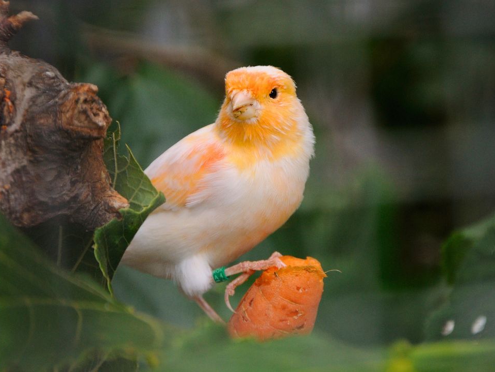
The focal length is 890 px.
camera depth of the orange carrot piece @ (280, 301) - 31.0 cm
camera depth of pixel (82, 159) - 29.6 cm
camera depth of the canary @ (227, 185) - 32.9 cm
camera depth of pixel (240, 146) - 33.5 cm
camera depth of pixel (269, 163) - 33.4 cm
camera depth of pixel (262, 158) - 33.4 cm
